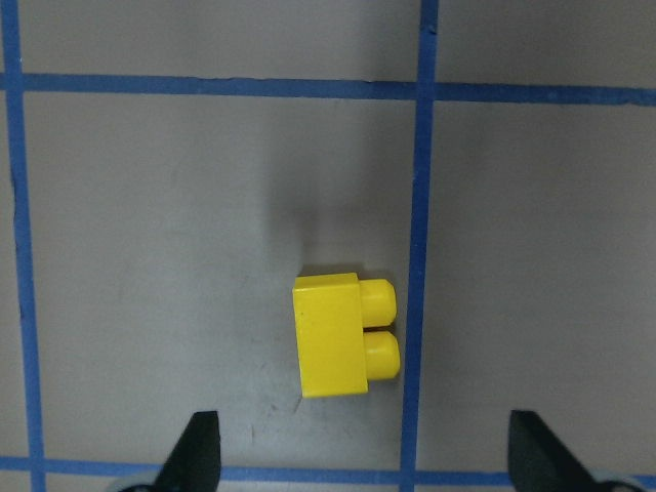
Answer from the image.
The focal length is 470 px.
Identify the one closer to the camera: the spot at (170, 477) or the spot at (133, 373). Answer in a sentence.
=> The spot at (170, 477) is nearer.
